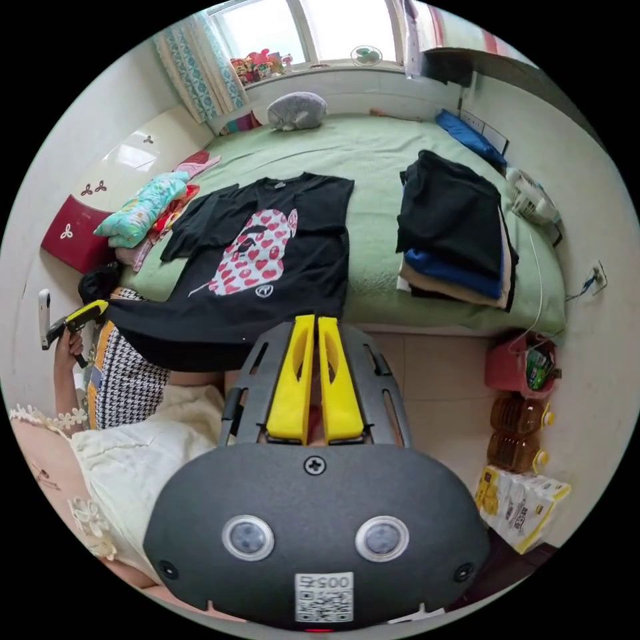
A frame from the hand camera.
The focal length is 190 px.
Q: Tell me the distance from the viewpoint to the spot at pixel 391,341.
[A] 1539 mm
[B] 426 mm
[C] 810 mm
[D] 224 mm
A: C
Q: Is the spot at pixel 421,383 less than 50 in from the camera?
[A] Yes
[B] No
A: A
